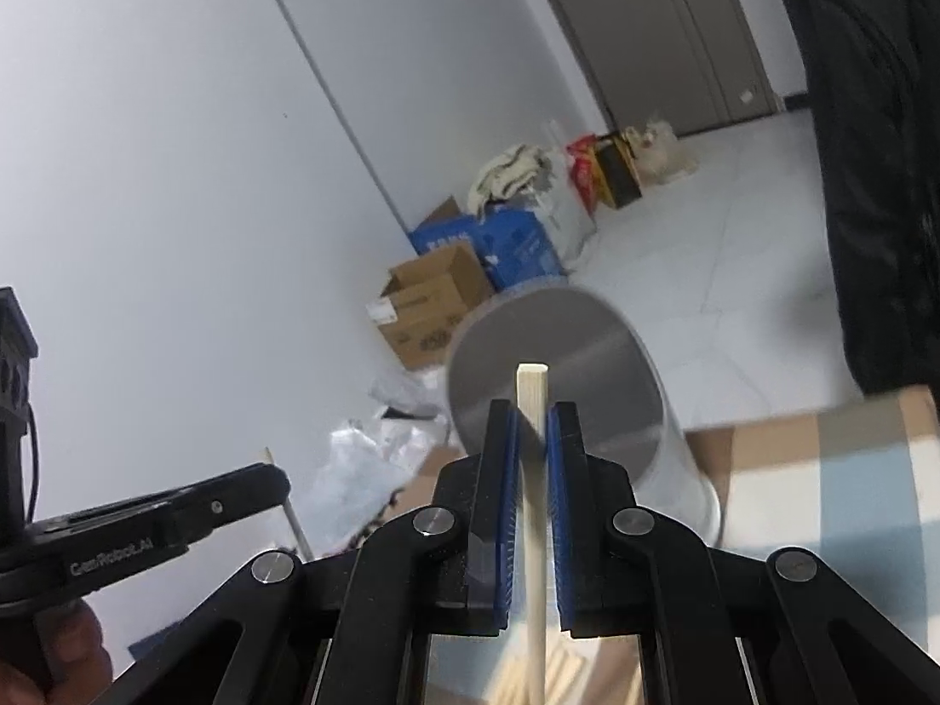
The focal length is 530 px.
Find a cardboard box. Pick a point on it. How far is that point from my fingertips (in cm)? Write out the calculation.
Where the fingertips would meet: at (538, 425), depth ≈ 12.9 cm
Cardboard box: at (432, 290), depth ≈ 118.7 cm
Forward = object depth − fingertip depth = 118.7 − 12.9 = 105.8 cm
Right of the fingertips ≈ -23.5 cm
Down from the fingertips ≈ -1.4 cm
Total distance = √(forward² + right² + down²) = √(105.8² + (-23.5)² + (-1.4)²) = 108.4 cm
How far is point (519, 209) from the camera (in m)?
1.550
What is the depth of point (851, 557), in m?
0.229
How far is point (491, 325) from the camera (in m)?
0.302
